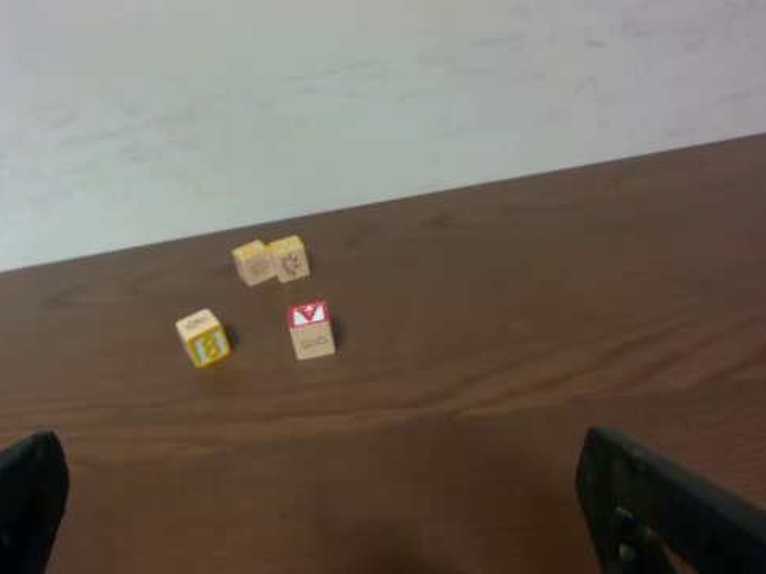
Query: Estimate the distance between the camera and the red-faced cube at (310,329). Tell me briefly.
Result: 14.7 in, roughly.
